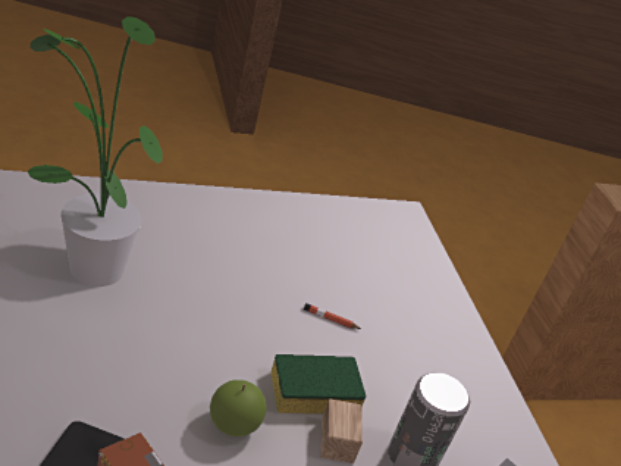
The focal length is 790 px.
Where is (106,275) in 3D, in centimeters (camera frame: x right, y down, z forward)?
(-28.0, 5.8, 108.1)

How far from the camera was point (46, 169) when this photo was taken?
39.59 inches

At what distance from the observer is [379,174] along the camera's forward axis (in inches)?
113.24

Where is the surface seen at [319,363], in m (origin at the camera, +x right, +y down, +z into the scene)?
(0.012, 0.170, 1.022)

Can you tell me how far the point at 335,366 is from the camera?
1.02m

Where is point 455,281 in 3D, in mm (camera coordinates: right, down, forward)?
(241, 80, 1298)

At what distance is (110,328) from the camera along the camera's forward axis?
103.5 cm

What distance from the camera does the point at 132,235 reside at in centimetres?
105.8

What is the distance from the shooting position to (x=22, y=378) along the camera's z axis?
0.94m

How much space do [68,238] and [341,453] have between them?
454 mm

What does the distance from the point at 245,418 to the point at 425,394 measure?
20.8 cm

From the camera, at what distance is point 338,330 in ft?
3.73

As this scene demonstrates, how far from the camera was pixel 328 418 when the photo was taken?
37.35 inches

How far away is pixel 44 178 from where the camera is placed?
3.272 feet
